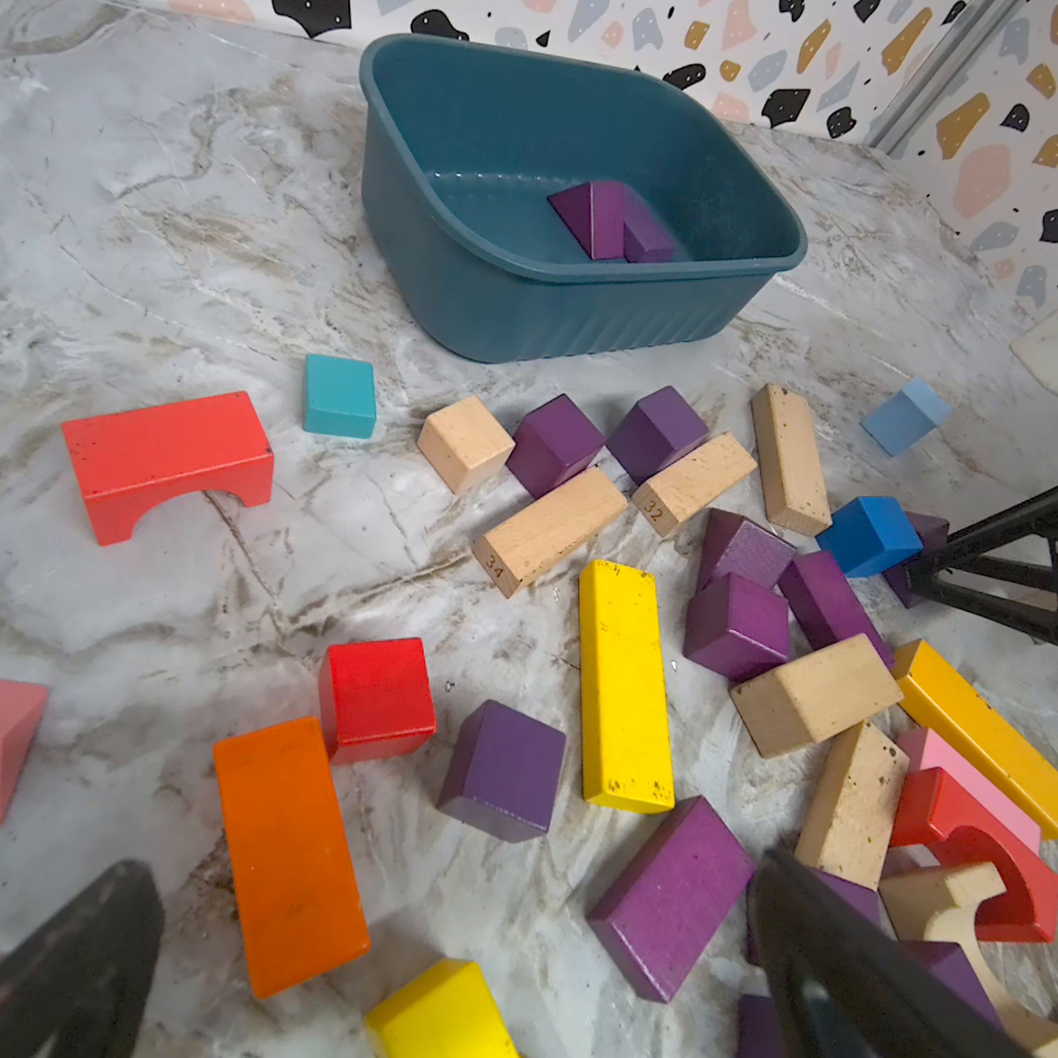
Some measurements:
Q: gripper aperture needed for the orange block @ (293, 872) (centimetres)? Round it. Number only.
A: 3
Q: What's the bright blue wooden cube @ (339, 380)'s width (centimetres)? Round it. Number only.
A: 3
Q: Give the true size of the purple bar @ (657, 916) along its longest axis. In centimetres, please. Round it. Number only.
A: 6
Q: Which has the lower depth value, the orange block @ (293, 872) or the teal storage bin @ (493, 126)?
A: orange block
